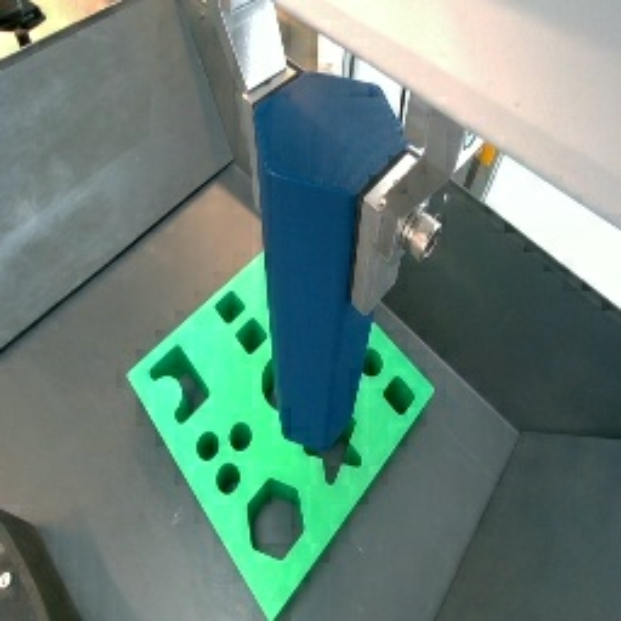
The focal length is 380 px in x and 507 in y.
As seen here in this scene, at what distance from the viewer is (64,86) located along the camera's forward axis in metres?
0.48

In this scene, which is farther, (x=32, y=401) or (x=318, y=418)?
(x=32, y=401)

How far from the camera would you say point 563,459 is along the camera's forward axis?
1.232 feet

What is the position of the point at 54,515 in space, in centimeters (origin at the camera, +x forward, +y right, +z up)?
(37.9, -25.2, -15.6)

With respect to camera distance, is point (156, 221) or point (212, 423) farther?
point (156, 221)

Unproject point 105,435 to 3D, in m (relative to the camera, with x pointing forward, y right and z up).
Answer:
(0.415, -0.219, -0.104)

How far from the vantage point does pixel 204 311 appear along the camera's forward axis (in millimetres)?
427

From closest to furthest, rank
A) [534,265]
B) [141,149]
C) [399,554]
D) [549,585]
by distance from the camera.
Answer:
[549,585] < [534,265] < [399,554] < [141,149]

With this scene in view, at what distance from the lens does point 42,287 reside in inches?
18.41

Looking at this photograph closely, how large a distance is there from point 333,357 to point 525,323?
303 millimetres

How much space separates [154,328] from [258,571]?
261mm

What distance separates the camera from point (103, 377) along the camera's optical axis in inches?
17.46

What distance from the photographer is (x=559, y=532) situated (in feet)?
1.09

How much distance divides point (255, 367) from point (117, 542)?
0.611 ft

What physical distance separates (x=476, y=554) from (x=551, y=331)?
0.18 metres

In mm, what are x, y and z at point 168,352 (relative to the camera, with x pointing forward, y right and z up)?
(407, -145, -34)

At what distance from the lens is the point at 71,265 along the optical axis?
0.48 metres

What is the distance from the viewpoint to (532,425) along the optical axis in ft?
1.37

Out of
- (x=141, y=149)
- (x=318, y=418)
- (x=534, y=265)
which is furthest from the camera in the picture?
(x=141, y=149)

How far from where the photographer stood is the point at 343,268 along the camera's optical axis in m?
0.13

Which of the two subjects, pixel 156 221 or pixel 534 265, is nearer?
pixel 534 265

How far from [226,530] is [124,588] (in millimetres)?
116

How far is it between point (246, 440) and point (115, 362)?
18.3 centimetres
